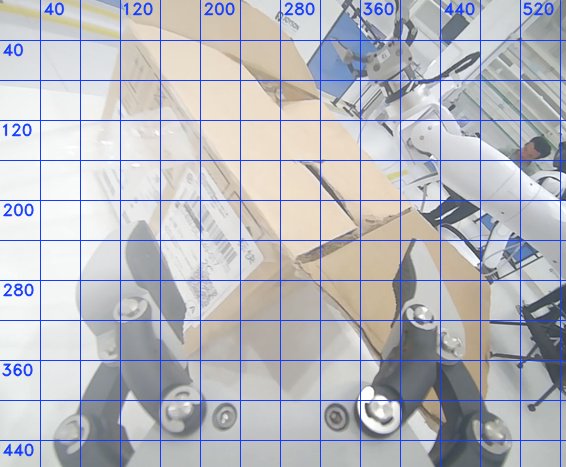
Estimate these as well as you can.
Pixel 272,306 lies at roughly 33.5 centimetres from the camera.
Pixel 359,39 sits 338.1 centimetres from the camera.
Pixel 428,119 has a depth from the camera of 43.4 centimetres.
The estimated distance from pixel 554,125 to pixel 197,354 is 906.1 centimetres.
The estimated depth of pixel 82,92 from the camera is 118.0 centimetres.
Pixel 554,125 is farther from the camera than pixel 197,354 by 561.9 centimetres.
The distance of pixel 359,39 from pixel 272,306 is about 415.4 centimetres.
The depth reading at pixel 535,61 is 591.2 centimetres.
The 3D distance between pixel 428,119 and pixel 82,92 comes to 147.0 centimetres.
